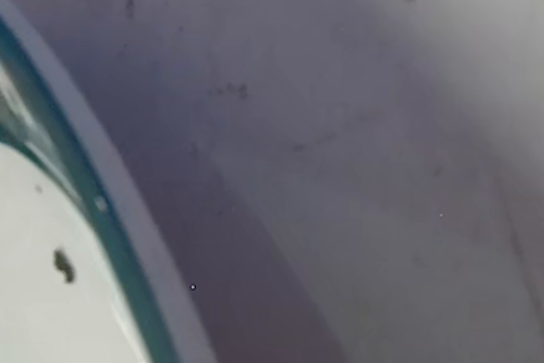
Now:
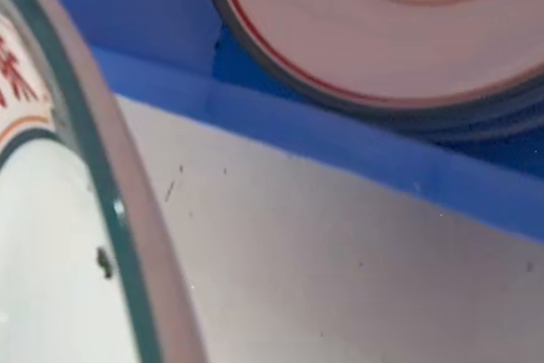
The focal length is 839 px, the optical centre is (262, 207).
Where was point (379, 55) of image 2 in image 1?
out of view
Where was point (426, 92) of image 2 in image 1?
out of view
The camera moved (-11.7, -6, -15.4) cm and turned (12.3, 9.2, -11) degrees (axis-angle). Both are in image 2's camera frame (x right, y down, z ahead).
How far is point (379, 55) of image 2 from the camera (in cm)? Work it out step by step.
In image 1: out of view, so can't triangulate
Depth ≈ 27.4 cm
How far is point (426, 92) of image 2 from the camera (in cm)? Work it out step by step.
In image 1: out of view, so can't triangulate
Depth ≈ 25.7 cm
